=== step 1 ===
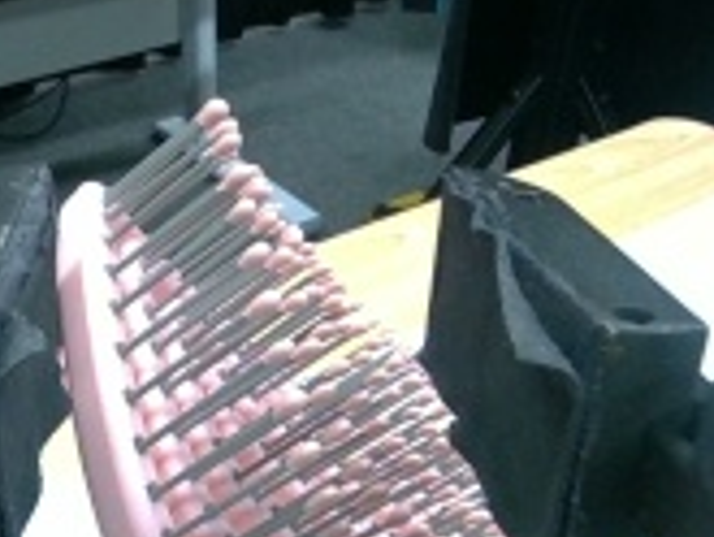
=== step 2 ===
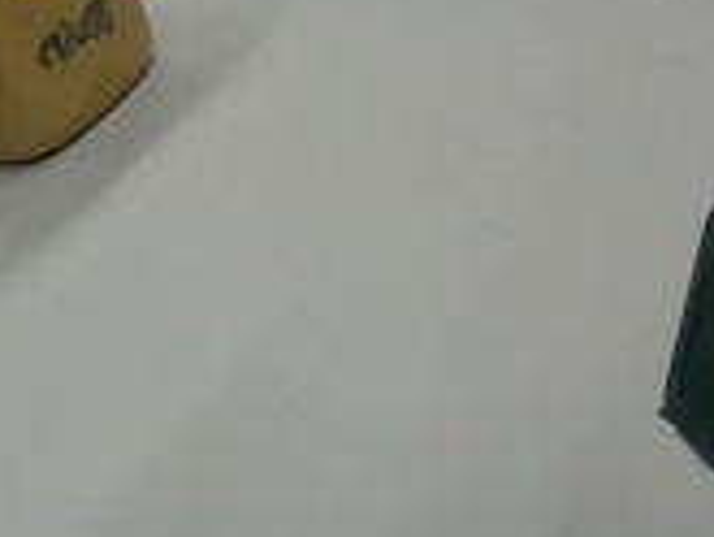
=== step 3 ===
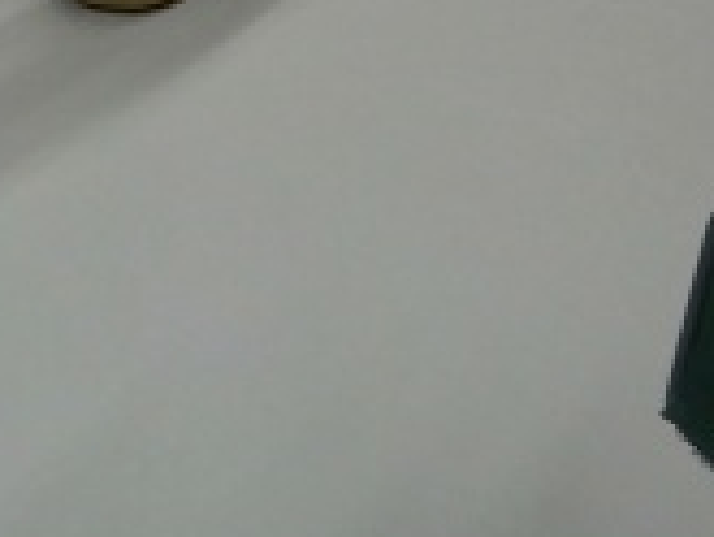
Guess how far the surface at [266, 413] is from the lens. Looks like 0.18 metres.
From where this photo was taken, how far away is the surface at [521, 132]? The depth is 0.23 metres.
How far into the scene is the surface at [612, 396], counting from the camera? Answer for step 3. The surface at [612, 396] sits about 0.17 metres away.
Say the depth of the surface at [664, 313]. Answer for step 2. Estimated at 0.20 metres.
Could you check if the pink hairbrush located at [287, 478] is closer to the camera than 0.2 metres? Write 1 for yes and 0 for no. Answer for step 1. 1
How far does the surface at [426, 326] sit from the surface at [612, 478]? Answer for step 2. About 0.05 metres apart.
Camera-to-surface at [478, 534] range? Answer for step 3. That's 0.16 metres.
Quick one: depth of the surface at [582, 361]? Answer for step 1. That's 0.09 metres.
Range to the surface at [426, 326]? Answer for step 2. Around 0.21 metres.
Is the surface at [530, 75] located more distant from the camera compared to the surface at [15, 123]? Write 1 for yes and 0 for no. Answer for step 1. 0
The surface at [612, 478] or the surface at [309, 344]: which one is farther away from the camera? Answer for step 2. The surface at [309, 344] is further away.
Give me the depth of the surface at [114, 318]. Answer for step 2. It's about 0.24 metres away.
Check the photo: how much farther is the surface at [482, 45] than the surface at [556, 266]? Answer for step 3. Depth difference is 0.06 metres.
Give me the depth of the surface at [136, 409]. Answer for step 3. 0.18 metres.
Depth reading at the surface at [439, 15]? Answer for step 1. About 2.62 metres from the camera.
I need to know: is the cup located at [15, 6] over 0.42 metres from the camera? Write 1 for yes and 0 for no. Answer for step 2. 0
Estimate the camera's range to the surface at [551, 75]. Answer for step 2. The surface at [551, 75] sits about 0.27 metres away.
